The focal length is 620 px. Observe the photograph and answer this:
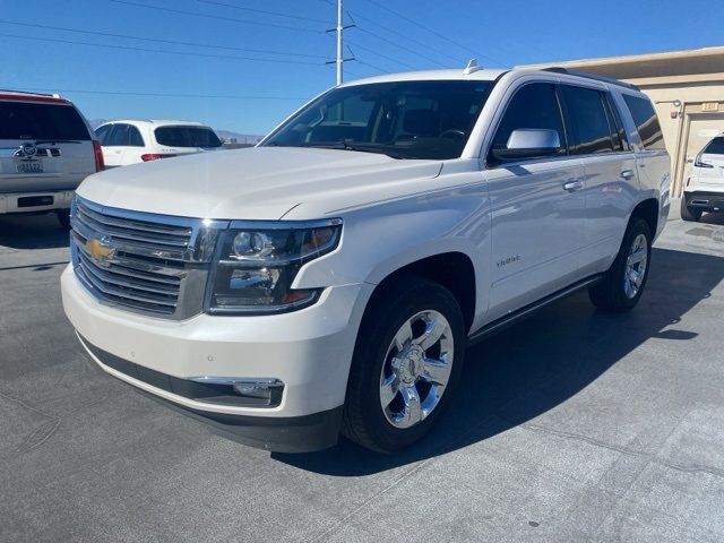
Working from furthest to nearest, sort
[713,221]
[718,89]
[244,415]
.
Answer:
1. [718,89]
2. [713,221]
3. [244,415]

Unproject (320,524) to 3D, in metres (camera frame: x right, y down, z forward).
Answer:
(-0.17, 1.05, 2.57)

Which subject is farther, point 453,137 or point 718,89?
point 718,89

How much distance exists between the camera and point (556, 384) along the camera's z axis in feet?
13.1

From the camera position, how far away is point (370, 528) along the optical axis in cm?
254

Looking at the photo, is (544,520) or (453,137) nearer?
(544,520)

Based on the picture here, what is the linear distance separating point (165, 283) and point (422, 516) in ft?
4.78

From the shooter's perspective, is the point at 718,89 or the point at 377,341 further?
the point at 718,89

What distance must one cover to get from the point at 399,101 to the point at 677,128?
16.4 metres

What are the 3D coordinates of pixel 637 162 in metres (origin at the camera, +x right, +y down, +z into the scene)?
(2.36, -0.94, 5.30)

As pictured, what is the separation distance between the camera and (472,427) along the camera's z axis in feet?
11.2

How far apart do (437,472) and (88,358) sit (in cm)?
183

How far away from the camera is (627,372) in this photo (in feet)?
13.8

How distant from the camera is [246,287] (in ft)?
7.98

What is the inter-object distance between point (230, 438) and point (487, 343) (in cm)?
265

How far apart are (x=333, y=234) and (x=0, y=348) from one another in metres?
3.19

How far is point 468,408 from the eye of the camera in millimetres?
3627

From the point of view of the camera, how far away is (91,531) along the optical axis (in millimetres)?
2504

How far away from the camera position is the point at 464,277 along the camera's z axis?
132 inches

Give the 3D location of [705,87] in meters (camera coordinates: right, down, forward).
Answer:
(9.43, -5.05, 16.97)

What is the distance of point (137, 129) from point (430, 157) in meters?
10.1

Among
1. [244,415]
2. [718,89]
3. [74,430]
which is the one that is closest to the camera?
[244,415]

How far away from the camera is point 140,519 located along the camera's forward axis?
2576 millimetres
